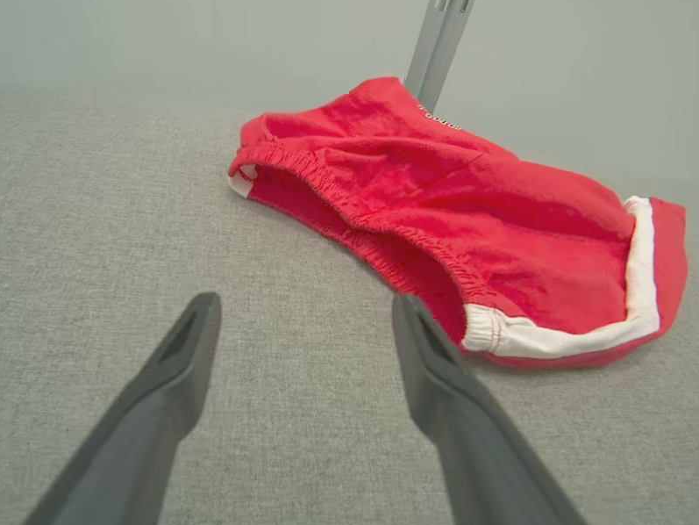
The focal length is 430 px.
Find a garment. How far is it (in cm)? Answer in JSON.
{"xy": [540, 263], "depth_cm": 22.5}
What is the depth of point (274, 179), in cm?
27.3
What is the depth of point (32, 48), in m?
0.590
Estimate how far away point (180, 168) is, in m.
0.298
